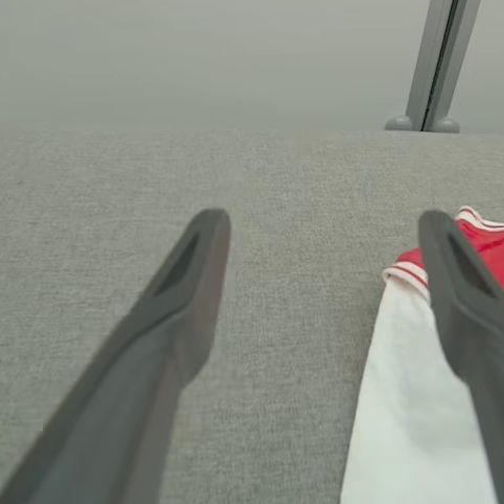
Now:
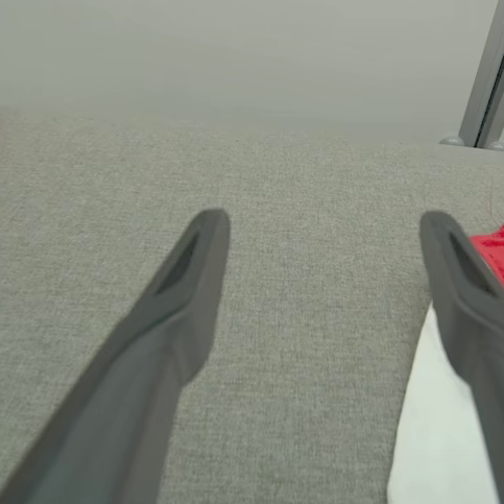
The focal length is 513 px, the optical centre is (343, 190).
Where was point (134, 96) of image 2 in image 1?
[52, 95]
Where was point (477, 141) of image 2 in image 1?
[424, 120]
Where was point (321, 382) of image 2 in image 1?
[251, 445]
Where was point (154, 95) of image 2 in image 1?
[75, 93]
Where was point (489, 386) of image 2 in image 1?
on the gripper
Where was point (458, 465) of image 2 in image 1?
out of view
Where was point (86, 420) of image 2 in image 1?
on the gripper
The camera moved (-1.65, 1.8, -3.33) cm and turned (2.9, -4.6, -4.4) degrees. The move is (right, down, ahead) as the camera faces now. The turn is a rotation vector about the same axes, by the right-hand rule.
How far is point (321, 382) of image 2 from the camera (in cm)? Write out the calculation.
In image 1: (251, 445)
Lens distortion: small
Corrected for the turn = (251, 445) rotated by (-2.9, 4.6, 4.4) degrees = (271, 468)
Parallax in y = 468 - 382 = 86 px
Pixels from centre = 468 - 190 = 278 px
Depth = (focal length × move down - pixels from centre × move ahead) / parallax = (513 × 1.8 - 278 × (-3.33)) / 86 = (923.4 - (-925.74)) / 86 = 1849.14 / 86 = 21.5 cm
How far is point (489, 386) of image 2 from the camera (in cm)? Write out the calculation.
In image 1: it moves with the camera, so can't triangulate
Depth by eye ≈ 7.2 cm
